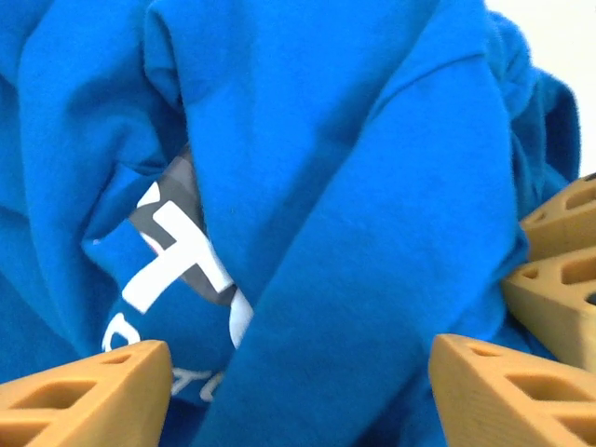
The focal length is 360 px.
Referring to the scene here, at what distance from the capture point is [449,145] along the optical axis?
0.305 feet

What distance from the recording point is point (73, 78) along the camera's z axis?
0.387ft

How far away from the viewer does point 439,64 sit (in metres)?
0.09

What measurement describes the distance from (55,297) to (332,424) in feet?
0.29

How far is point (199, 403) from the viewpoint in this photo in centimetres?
10.4

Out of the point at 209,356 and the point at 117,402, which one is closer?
the point at 117,402

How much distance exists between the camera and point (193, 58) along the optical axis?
0.12m

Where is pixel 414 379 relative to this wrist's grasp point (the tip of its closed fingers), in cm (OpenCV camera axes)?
(3.1, 0.8, 0.2)

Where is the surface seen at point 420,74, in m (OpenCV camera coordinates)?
(0.033, -0.038, 0.094)

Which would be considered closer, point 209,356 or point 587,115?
point 209,356

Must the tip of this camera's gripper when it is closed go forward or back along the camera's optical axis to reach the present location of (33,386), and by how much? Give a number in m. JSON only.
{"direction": "back", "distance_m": 0.025}

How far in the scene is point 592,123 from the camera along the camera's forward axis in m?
0.26

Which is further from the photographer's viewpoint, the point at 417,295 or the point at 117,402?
the point at 417,295

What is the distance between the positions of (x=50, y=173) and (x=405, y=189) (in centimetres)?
10.6

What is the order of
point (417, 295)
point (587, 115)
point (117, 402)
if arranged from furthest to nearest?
1. point (587, 115)
2. point (417, 295)
3. point (117, 402)

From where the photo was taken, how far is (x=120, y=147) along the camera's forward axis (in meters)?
0.12

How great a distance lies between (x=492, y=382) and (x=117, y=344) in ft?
0.29

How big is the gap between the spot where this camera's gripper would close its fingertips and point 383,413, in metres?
0.03

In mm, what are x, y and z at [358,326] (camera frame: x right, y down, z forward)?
(16, 26, 90)

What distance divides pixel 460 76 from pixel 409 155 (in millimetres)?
25

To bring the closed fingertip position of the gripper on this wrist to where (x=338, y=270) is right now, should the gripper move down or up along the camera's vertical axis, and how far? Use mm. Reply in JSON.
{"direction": "up", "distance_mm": 22}

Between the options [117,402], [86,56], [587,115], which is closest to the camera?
[117,402]

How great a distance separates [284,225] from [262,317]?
1.04 inches

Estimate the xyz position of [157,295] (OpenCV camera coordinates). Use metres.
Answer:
(-0.037, 0.020, 0.099)

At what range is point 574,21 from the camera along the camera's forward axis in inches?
10.60

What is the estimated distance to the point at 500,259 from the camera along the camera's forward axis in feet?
0.33

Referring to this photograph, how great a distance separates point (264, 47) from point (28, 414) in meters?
0.10
